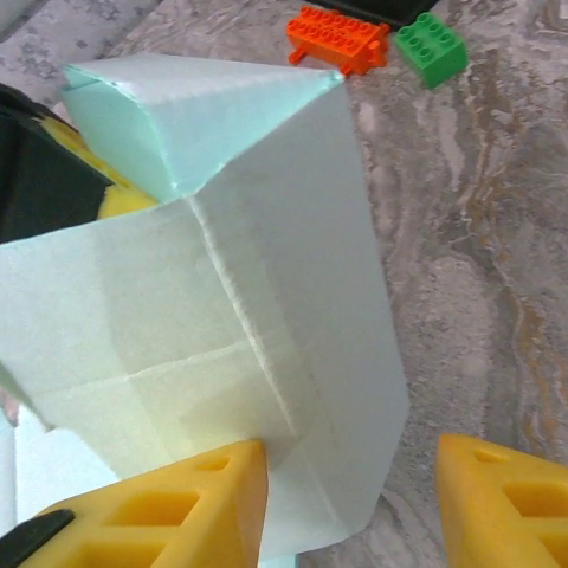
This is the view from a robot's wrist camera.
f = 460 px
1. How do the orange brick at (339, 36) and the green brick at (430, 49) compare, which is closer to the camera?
green brick
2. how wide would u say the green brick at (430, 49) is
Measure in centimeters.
3.3
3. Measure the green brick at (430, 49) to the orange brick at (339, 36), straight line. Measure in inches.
3.5
